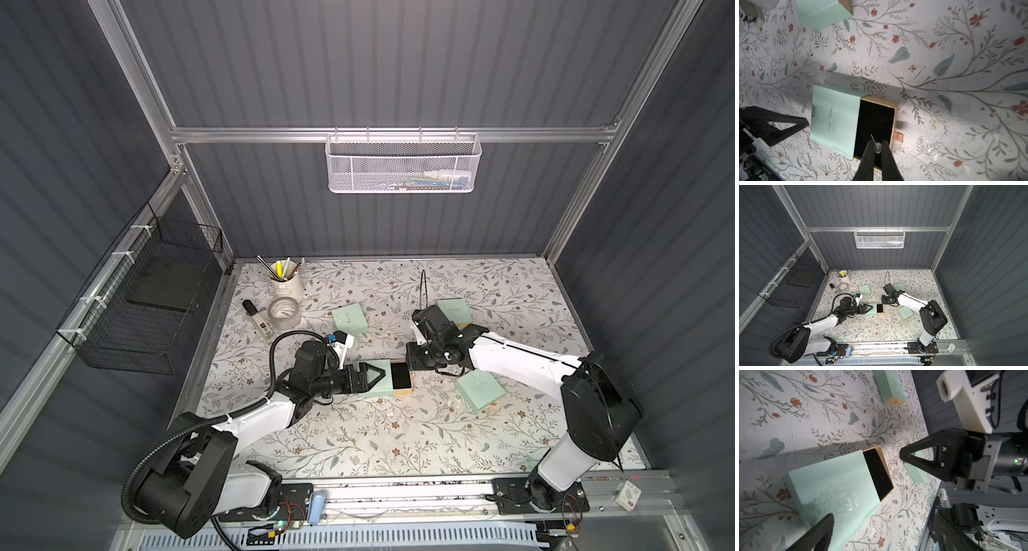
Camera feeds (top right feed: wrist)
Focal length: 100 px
Q1. What's the left-right separation from the fingertips to the mint sleeve at pixel (834, 116) (centimetres)?
A1. left 7.0

Q2. Looking down the gripper's axis, how far ahead of the tips is the mint sleeve at pixel (834, 116) (centimetres)?
A2. 5.9

Q3. The earrings at pixel (877, 147) within 2.9 centimeters of the fingers' ends?
A3. Yes

